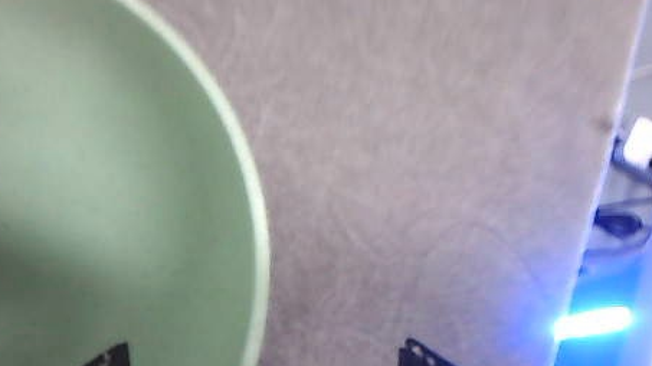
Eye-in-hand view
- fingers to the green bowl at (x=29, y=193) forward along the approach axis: 9.8 cm
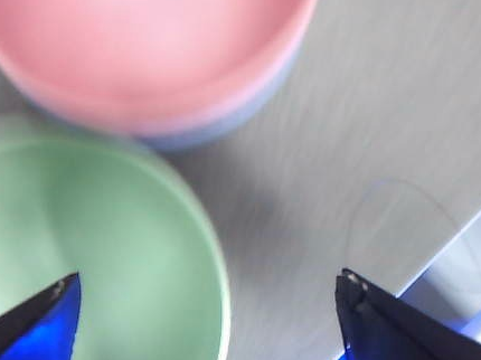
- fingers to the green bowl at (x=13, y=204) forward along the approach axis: 10.7 cm
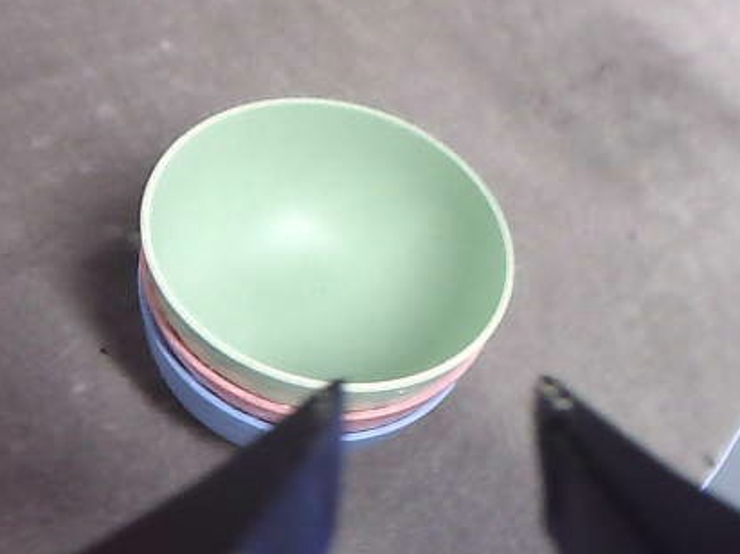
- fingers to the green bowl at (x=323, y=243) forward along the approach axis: 27.3 cm
